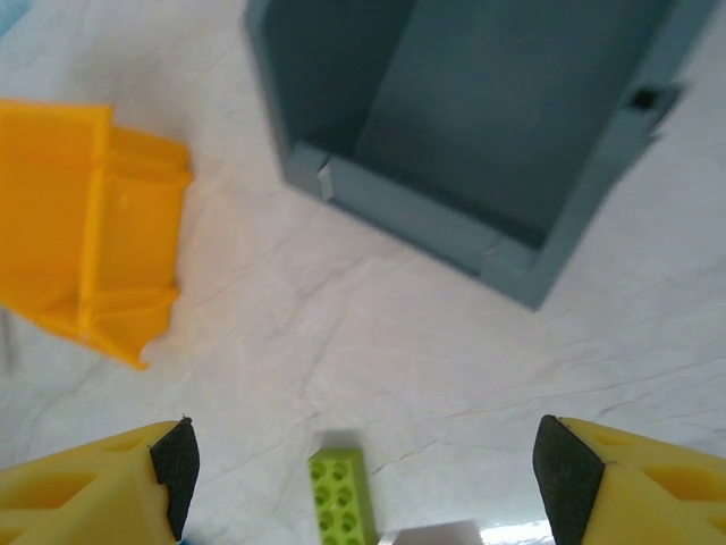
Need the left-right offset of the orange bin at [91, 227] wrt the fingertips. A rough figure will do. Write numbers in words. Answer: Seven inches left.
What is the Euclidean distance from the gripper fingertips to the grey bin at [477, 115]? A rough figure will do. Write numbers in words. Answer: Eight inches.
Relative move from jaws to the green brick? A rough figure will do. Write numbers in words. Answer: Zero inches left, then seven inches down, then five inches forward.
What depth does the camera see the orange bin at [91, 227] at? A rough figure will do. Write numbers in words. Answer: Eleven inches.
